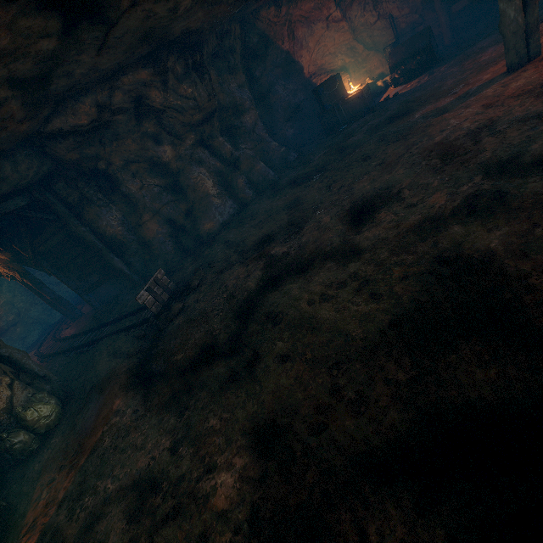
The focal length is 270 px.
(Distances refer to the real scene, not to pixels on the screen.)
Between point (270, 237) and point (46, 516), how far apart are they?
573cm

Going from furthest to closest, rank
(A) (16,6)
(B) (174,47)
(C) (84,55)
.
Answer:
(B) (174,47) > (C) (84,55) > (A) (16,6)

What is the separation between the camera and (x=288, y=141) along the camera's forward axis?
42.6 ft

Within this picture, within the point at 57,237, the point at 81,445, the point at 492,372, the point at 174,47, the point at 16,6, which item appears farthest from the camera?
the point at 57,237

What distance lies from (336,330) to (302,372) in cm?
61

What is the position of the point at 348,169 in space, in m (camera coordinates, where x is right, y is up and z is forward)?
(1.88, 2.50, 6.64)

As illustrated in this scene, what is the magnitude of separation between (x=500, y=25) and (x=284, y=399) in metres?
8.24

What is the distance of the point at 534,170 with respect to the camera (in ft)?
10.9

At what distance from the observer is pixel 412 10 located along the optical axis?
38.5ft

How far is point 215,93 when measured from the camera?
8.91m

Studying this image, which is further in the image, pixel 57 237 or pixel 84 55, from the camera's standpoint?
pixel 57 237

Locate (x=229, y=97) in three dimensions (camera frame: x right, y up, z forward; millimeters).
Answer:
(-1581, 6530, 10219)

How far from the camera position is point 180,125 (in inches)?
356

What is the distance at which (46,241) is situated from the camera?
10.0 metres

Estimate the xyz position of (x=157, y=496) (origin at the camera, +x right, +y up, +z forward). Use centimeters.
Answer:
(-115, -227, 274)

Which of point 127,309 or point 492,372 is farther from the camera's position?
point 127,309

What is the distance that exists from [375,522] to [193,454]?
1957 mm

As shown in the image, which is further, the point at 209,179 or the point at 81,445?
the point at 209,179

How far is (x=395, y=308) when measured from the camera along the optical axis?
115 inches

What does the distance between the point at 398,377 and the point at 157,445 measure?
3.01m

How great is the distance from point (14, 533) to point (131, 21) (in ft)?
26.9

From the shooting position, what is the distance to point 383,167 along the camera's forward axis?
570cm

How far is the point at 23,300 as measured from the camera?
14594mm
